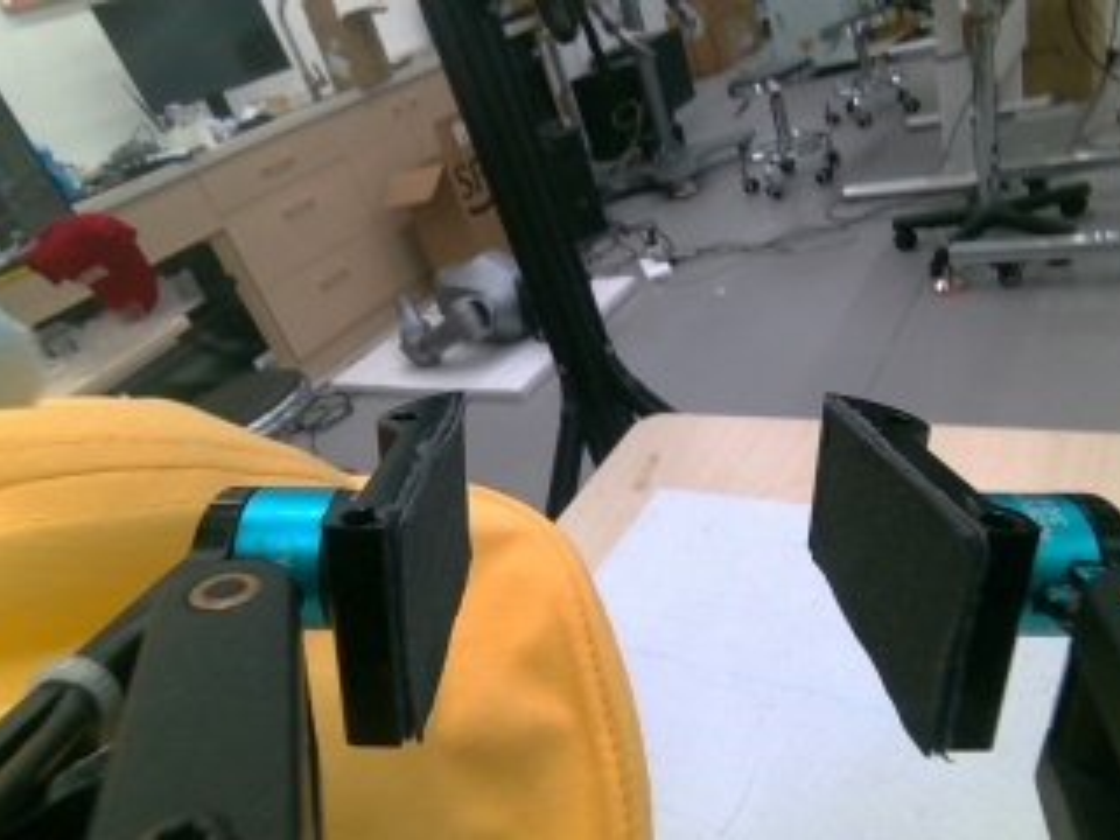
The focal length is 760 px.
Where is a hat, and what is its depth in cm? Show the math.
Pixel: (89, 253)
Opposite edges: (88, 287), (121, 221)
Size in the image = sqrt((121 - 88)^2 + (287 - 221)^2) = 74 px
Physical size ≈ 13.0 cm
Distance from the camera = focal length * physical size / size in the image = 760 * 13.0 / 74 = 133.5 cm
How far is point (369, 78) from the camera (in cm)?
285.5
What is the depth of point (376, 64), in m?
2.865
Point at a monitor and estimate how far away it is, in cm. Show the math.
Pixel: (197, 47)
Opposite edges: (120, 57), (285, 57)
Size in the image = 285 - 120 = 165 px
Physical size ≈ 59.7 cm
Distance from the camera = focal length * physical size / size in the image = 760 * 59.7 / 165 = 275.0 cm
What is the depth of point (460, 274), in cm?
235.4
